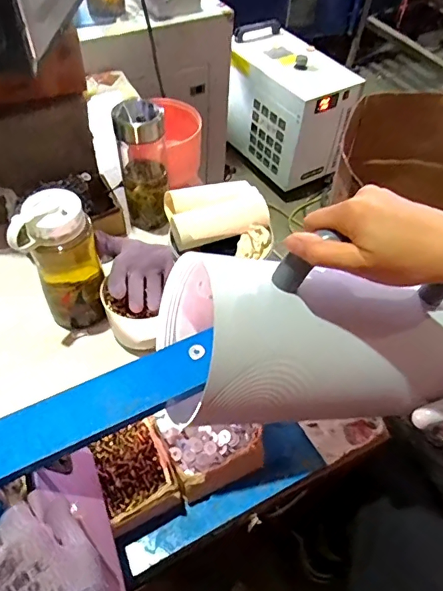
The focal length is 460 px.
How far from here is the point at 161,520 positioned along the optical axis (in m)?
0.478

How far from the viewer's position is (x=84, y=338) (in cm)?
63.5

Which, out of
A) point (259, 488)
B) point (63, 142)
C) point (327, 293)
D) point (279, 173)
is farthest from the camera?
point (279, 173)

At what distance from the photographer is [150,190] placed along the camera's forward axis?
2.408 feet

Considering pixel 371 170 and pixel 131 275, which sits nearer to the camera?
pixel 131 275

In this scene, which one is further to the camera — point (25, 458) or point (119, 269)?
point (119, 269)

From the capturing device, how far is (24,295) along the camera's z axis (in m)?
0.675

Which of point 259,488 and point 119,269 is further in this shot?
point 119,269

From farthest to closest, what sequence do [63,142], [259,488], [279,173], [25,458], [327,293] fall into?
[279,173] → [63,142] → [259,488] → [327,293] → [25,458]

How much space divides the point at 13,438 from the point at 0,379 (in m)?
0.255

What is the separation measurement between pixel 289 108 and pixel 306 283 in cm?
141.9

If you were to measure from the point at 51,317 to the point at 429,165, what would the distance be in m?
1.272

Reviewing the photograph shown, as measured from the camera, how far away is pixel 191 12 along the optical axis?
3.871ft

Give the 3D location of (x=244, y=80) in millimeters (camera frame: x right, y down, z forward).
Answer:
(86, -804, 1734)

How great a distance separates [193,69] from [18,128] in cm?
70.5

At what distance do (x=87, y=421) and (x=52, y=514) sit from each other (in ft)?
0.243

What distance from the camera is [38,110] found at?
0.669m

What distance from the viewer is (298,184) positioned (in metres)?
1.867

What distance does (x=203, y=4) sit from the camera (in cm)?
118.6

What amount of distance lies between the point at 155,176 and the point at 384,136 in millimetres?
970

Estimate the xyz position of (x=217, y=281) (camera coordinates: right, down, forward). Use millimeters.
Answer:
(-3, -11, 369)

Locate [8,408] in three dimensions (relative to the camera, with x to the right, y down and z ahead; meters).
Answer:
(-0.263, 0.139, 0.572)

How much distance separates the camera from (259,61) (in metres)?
1.697
